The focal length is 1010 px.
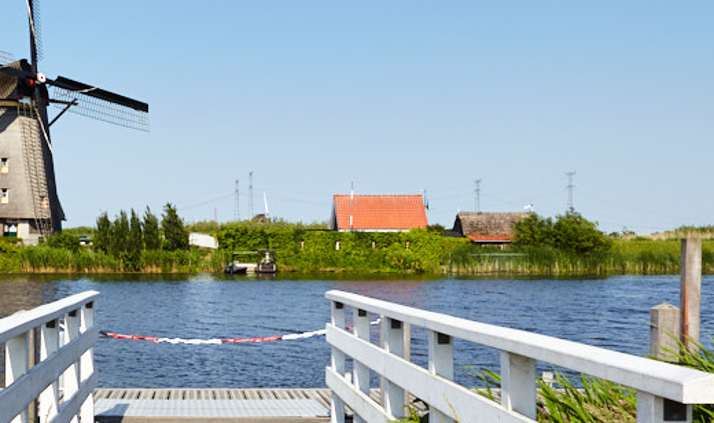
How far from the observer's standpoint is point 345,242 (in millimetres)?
56659

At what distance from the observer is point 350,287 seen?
46.8 metres

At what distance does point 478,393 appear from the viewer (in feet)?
14.3

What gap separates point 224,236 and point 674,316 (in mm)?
50514

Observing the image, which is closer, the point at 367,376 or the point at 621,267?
the point at 367,376

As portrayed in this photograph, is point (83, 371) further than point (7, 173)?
No

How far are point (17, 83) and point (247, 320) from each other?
2550 centimetres

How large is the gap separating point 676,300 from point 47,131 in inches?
1244

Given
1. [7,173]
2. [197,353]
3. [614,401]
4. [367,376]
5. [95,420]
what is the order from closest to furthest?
[614,401]
[367,376]
[95,420]
[197,353]
[7,173]

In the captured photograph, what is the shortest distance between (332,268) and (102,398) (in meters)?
45.8

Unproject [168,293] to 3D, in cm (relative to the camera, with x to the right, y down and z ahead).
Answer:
(-777, 335, 4085)

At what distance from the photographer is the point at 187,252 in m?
55.0

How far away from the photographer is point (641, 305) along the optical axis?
33700 millimetres

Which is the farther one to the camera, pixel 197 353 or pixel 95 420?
pixel 197 353

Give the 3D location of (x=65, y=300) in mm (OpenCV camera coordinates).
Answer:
(-1977, 596, 6678)

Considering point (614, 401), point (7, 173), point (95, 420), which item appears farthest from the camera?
point (7, 173)

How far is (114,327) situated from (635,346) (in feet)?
48.5

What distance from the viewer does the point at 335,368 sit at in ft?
27.6

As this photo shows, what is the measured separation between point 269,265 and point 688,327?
153ft

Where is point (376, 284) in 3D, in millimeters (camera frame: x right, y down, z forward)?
(883, 3492, 47528)

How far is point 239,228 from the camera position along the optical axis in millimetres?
56674

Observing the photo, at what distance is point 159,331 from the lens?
2622cm

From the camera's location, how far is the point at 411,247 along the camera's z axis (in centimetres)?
5577
